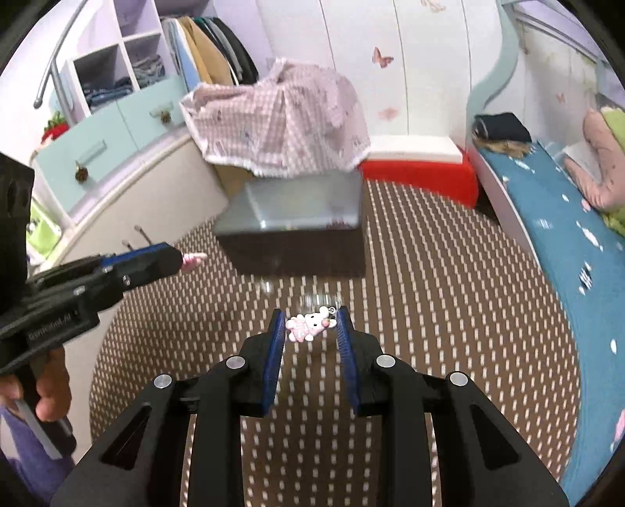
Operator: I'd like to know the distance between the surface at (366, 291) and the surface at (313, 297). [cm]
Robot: 5.0 centimeters
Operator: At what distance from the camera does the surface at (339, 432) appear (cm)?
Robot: 14.0 centimeters
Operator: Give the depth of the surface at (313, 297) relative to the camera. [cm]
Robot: 22.4 centimeters
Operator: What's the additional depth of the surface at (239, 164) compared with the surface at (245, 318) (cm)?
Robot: 63.1 centimeters
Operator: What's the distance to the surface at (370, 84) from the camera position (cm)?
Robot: 110.2 centimeters
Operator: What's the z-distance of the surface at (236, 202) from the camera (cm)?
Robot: 25.6 centimeters
